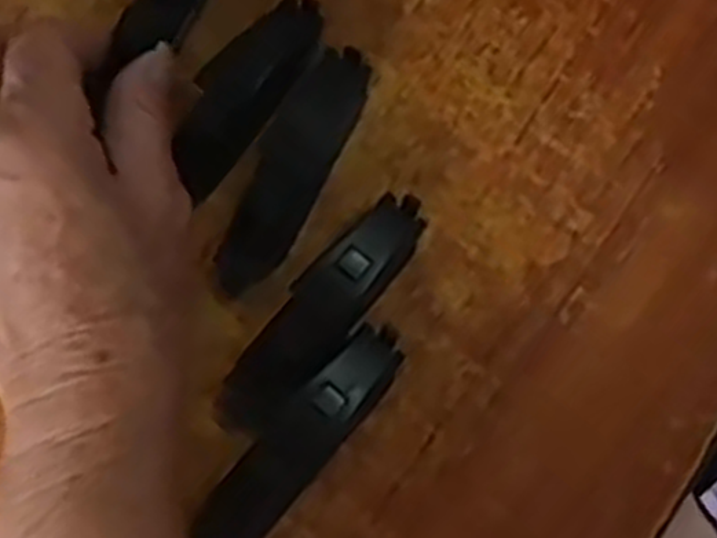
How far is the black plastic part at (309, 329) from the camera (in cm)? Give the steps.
Opposite edges: (409, 195), (232, 427)
Real size: about 8.8 cm
Size in the image = sqrt((409 - 232)^2 + (427 - 195)^2) = 292 px
Focal length: about 1080 px
Distance from the camera = focal length * real size / size in the image = 1080 * 8.8 / 292 = 32.5 cm
